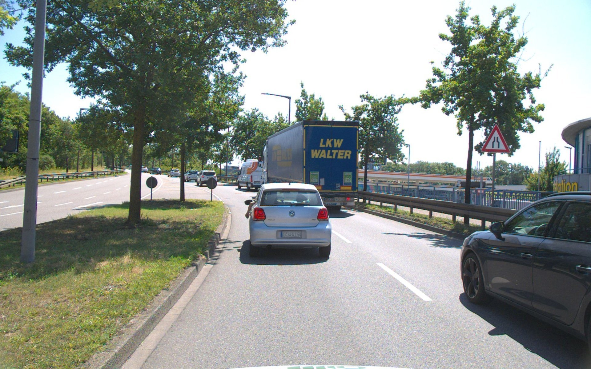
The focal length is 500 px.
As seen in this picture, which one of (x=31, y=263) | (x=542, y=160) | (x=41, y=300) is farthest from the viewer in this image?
(x=542, y=160)

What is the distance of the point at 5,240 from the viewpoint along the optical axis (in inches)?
418

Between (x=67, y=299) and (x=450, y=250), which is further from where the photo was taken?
(x=450, y=250)

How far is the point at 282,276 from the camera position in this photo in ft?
26.1

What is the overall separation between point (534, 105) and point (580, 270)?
13.5m

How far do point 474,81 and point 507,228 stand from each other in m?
9.40

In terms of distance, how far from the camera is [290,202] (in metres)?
9.53

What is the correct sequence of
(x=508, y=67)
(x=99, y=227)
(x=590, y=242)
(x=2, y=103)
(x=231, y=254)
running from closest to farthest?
(x=590, y=242)
(x=231, y=254)
(x=99, y=227)
(x=508, y=67)
(x=2, y=103)

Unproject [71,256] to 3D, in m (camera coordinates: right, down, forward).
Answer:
(-3.91, 1.22, 8.49)

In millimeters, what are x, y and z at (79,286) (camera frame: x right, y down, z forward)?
(-2840, 1290, 6396)

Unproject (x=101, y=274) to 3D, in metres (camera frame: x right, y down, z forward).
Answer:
(-2.90, 1.29, 7.25)

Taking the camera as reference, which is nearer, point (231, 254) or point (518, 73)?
point (231, 254)

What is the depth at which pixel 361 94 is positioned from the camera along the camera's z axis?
27.4 m

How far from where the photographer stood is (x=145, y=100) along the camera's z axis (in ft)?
44.5

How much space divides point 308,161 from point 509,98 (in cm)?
972

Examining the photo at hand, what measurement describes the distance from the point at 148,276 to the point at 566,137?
33.7 m

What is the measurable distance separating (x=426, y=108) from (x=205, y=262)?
11.0 m

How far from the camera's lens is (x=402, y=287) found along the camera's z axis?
7.18 meters

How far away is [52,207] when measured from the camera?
23.7m

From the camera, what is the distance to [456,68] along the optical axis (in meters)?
15.8

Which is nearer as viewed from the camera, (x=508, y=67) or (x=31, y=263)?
(x=31, y=263)

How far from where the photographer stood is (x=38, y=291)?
6316 mm

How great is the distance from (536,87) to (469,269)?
10968mm
